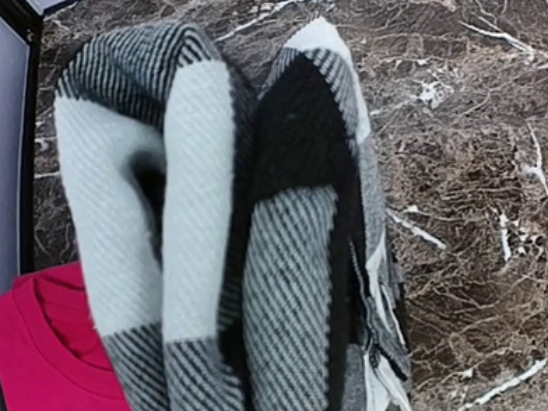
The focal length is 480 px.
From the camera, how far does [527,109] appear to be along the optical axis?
39.6 centimetres

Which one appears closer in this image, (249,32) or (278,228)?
(278,228)

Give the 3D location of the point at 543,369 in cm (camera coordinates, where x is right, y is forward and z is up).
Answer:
(21.7, 32.7, -12.7)

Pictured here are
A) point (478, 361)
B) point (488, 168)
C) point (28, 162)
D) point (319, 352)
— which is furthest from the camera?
point (28, 162)

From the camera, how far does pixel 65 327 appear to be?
344 mm

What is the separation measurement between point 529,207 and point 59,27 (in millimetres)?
541

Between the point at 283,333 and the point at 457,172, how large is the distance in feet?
1.198

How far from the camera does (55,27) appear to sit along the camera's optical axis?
0.515 m

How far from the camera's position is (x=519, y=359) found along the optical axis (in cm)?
33.3

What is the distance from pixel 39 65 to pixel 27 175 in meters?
0.137

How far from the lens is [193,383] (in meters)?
0.060

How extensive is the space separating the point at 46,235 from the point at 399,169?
332 millimetres

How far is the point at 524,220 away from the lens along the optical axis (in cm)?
36.6

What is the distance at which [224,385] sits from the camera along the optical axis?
0.060 meters

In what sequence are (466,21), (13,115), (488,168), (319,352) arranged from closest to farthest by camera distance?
1. (319,352)
2. (488,168)
3. (466,21)
4. (13,115)

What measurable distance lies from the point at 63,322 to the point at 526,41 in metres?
0.497

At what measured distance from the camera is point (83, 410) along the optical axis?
322 mm

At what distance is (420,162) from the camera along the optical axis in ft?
1.298

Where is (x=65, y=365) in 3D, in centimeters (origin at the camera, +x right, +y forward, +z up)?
(-16.1, 33.2, -12.4)

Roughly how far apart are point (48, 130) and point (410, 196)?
367mm

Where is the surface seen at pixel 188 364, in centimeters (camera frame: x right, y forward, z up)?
(-1.1, 6.0, -2.1)

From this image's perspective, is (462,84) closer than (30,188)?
Yes

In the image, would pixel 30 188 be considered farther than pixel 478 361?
Yes
